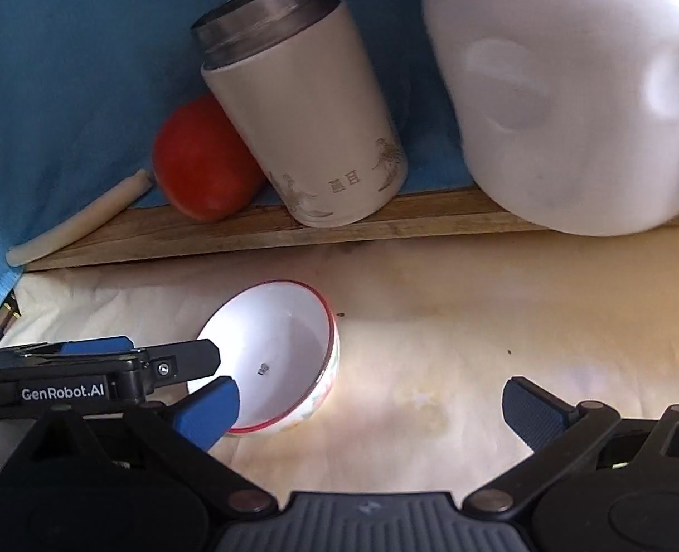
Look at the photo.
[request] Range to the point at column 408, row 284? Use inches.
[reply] 8.8 in.
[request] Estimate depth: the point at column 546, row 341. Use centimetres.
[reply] 17.7 cm.
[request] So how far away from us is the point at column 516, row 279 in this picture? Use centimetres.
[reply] 18.4 cm.
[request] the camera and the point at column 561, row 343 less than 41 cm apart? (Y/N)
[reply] Y
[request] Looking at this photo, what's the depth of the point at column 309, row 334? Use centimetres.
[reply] The depth is 22.6 cm.
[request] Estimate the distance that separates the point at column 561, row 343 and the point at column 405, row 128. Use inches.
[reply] ~5.0 in
